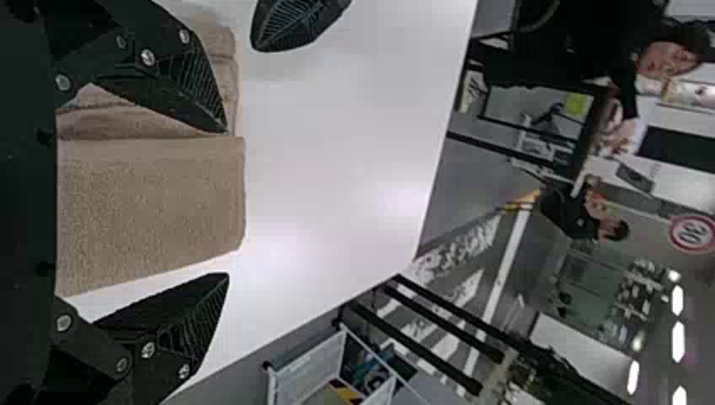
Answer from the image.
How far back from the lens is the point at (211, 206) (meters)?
0.35 m

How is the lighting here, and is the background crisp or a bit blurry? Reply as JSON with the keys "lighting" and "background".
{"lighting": "bright indoor lighting", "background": "a bit blurry"}

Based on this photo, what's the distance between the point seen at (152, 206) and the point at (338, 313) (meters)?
2.06 m

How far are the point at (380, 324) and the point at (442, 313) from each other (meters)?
1.89 m

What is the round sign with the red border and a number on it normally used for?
Showing a speed limit

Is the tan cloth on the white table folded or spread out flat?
Folded

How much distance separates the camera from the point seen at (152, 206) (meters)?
0.30 m

